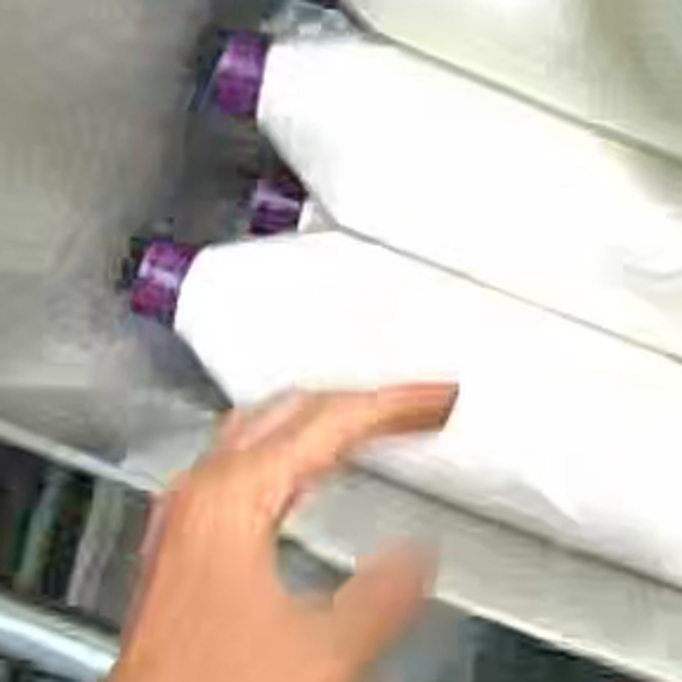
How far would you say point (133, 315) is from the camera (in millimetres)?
823

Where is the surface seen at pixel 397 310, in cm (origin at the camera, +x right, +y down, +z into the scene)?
(2.9, -1.6, 81.4)

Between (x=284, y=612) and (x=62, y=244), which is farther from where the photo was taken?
(x=62, y=244)

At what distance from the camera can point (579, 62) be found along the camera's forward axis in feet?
2.30

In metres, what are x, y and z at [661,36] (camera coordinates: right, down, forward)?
(0.135, -0.128, 0.662)

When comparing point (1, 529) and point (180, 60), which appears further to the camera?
point (180, 60)

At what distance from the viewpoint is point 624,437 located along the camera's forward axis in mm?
807

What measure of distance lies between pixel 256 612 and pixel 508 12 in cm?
38.5

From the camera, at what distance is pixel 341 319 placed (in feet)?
2.68

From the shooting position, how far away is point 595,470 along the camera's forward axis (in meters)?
0.81

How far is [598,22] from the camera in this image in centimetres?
67.6

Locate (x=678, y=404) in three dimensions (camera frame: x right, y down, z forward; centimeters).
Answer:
(17.4, 3.3, 80.6)

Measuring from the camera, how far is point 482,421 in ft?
2.65

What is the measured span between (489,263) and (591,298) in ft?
0.18

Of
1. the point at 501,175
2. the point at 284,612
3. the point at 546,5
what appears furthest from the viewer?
the point at 501,175

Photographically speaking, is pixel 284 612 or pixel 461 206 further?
pixel 461 206

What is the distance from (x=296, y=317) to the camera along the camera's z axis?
2.687 ft

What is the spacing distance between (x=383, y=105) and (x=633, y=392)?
194 mm

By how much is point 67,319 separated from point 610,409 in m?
0.28

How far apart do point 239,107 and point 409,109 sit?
0.333 feet

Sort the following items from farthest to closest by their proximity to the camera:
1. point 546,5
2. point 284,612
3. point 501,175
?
point 501,175 → point 546,5 → point 284,612

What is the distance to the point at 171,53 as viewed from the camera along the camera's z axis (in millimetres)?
810

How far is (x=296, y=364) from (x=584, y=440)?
0.503 ft
